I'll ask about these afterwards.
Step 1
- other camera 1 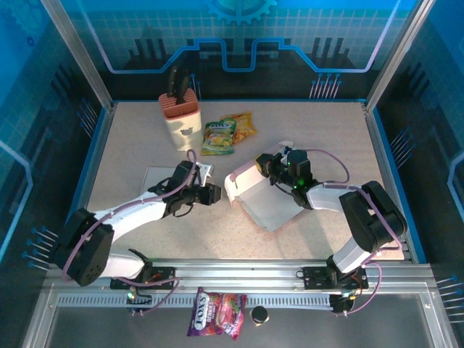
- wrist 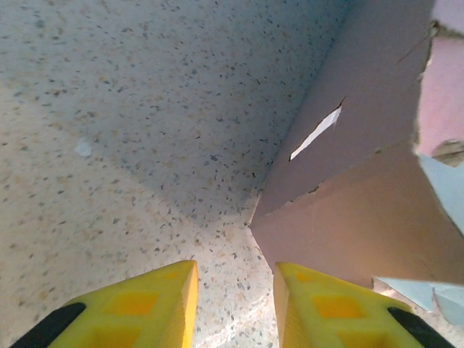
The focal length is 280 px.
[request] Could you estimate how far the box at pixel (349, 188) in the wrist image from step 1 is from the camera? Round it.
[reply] In camera coordinates, the box at pixel (349, 188) in the wrist image from step 1 has a depth of 3 in.
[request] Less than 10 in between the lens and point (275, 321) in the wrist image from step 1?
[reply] yes
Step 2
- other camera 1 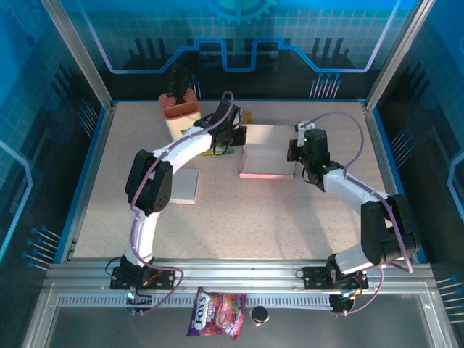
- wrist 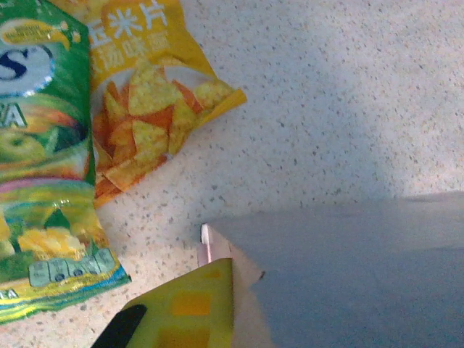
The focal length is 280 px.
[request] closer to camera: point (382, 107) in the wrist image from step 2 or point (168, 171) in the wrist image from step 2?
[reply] Measured from the camera, the closer of point (382, 107) in the wrist image from step 2 and point (168, 171) in the wrist image from step 2 is point (168, 171) in the wrist image from step 2.
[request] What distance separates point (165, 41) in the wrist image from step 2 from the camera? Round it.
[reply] The image puts point (165, 41) in the wrist image from step 2 at a depth of 7 in.
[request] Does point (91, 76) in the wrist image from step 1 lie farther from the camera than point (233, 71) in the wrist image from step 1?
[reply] no
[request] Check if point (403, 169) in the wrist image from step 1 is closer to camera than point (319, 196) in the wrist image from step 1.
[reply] yes
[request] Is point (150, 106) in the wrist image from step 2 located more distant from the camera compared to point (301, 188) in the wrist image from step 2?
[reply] no
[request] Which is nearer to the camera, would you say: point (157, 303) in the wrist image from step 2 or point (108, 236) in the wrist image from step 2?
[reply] Of the two, point (157, 303) in the wrist image from step 2 and point (108, 236) in the wrist image from step 2, the one nearest the camera is point (157, 303) in the wrist image from step 2.
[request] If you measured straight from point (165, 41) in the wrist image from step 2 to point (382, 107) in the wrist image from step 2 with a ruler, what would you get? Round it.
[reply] The 3D distance between point (165, 41) in the wrist image from step 2 and point (382, 107) in the wrist image from step 2 comes to 8 in.
